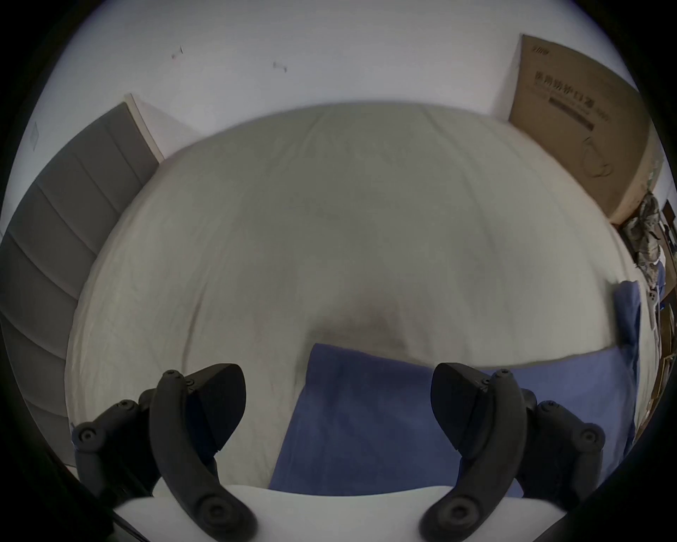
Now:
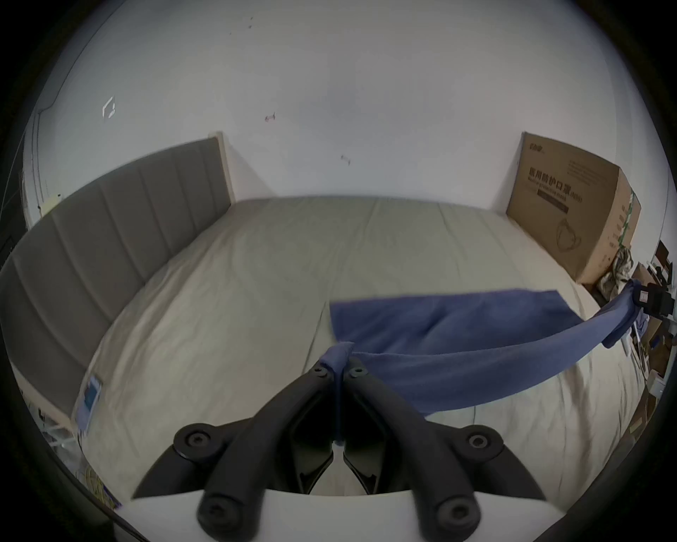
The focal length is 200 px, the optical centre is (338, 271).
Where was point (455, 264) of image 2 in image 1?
[462, 182]
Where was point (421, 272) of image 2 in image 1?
[396, 201]
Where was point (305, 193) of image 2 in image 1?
[238, 122]
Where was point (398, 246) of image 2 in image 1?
[354, 158]
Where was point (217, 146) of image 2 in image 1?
[127, 110]
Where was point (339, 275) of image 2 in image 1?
[233, 235]
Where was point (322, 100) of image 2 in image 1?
out of view
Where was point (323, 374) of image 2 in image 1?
on the gripper
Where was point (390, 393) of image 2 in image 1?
on the gripper
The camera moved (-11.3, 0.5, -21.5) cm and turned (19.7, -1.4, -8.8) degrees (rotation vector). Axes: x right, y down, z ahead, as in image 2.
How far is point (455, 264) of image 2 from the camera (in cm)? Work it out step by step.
Same point in image 1: (462, 182)
Lens distortion: too large to triangulate
Depth ~ 45.7 cm
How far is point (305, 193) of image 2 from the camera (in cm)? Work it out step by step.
Same point in image 1: (238, 122)
Lens distortion: too large to triangulate
Depth ~ 90.8 cm
